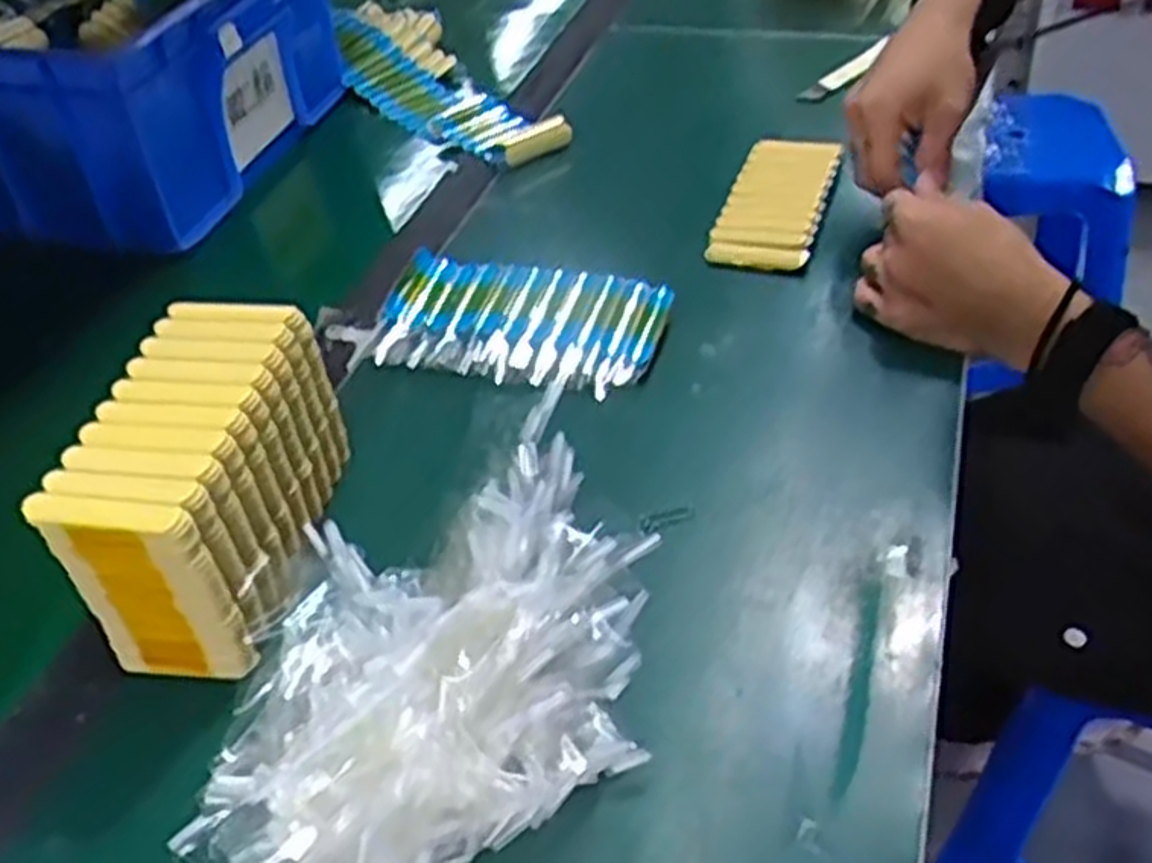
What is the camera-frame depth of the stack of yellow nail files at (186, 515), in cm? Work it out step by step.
Edge pixels: (186, 303), (186, 677)
True size across the line of sight ~ 17.3 cm
Size in pixels = 677 - 303 = 374 px
Focal length ~ 1080 px
Depth = focal length * true size / size in pixels = 1080 * 17.3 / 374 = 50.0 cm
